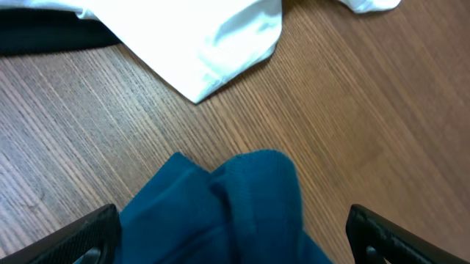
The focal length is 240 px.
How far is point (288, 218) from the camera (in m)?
0.153
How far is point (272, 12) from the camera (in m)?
0.150
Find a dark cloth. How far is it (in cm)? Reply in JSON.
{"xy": [38, 31], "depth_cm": 12.8}
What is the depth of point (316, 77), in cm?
17.5
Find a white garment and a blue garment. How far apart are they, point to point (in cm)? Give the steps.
White garment: pixel (200, 39), depth ≈ 13.1 cm
Blue garment: pixel (203, 216), depth ≈ 13.8 cm
Gap in the image plane ≈ 10.0 cm
Depth gap = 13.8 - 13.1 = 0.7 cm
Straight-line distance = √(gap in the image plane² + depth gap²) = √(10.0² + 0.7²) = 10.0 cm
